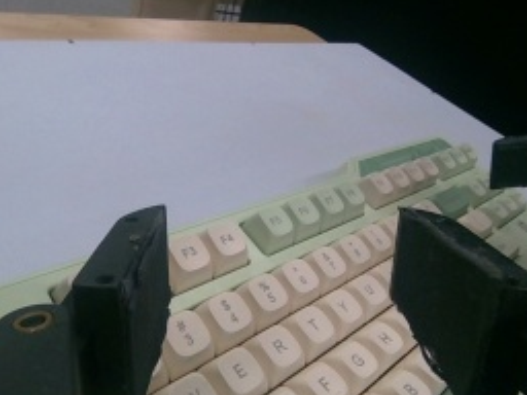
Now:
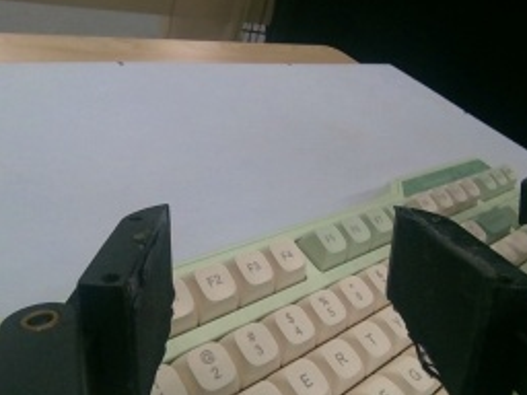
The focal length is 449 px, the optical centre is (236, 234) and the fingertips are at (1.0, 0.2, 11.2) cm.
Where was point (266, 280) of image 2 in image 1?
[240, 251]
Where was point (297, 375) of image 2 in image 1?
[270, 341]
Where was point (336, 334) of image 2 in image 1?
[310, 301]
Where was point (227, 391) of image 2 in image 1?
[201, 358]
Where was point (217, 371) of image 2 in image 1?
[191, 338]
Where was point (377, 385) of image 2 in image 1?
[350, 350]
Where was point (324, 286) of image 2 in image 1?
[298, 257]
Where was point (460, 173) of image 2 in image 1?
[419, 153]
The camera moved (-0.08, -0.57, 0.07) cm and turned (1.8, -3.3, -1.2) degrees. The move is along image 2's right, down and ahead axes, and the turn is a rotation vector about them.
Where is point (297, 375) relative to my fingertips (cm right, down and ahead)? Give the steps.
In image 1: (270, 341)
Lens distortion: small
Without the rotation = (270, 341) rotated by (-1.8, 3.3, 1.2) degrees = (294, 358)
Parallax in y = 358 - 375 = -17 px
Pixels from centre = 358 - 234 = 124 px
Depth = (focal length × move down - pixels from centre × move ahead) / parallax = (449 × (-0.57) - 124 × 0.07) / (-17) = (-255.93 - 8.68) / (-17) = -264.61 / (-17) = 15.6 cm
Right of the camera = (x - centre x) × depth / focal length = (297 - 236) × 15.6 / 449 = 2.1 cm
Down from the camera = (y - centre y) × depth / focal length = (375 - 234) × 15.6 / 449 = 4.9 cm
From the fingertips = (right, down, depth) - fingertips = (2.1, 4.9, 15.6) - (1.0, 0.2, 11.2) = (1.1, 4.7, 4.4) cm
Between the fingers? no
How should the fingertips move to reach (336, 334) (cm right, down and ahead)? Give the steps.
In image 1: (310, 301)
Lens distortion: small
Without the rotation = (310, 301) rotated by (-1.8, 3.3, 1.2) degrees = (336, 318)
Parallax in y = 318 - 334 = -16 px
Pixels from centre = 318 - 234 = 84 px
Depth = (focal length × move down - pixels from centre × move ahead) / parallax = (449 × (-0.57) - 84 × 0.07) / (-16) = (-255.93 - 5.88) / (-16) = -261.81 / (-16) = 16.4 cm
Right of the camera = (x - centre x) × depth / focal length = (336 - 236) × 16.4 / 449 = 3.7 cm
Down from the camera = (y - centre y) × depth / focal length = (334 - 234) × 16.4 / 449 = 3.7 cm
From the fingertips = (right, down, depth) - fingertips = (3.7, 3.7, 16.4) - (1.0, 0.2, 11.2) = (2.7, 3.5, 5.2) cm
Between the fingers? no
